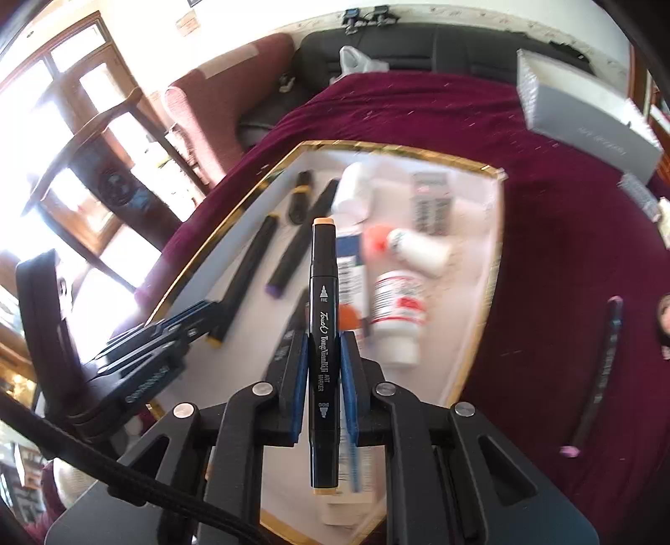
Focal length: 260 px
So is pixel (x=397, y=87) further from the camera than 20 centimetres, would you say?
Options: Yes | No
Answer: Yes
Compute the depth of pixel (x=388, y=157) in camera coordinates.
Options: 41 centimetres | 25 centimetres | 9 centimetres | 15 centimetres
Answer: 25 centimetres
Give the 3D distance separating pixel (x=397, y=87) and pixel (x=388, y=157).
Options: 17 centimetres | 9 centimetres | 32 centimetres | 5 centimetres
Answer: 32 centimetres
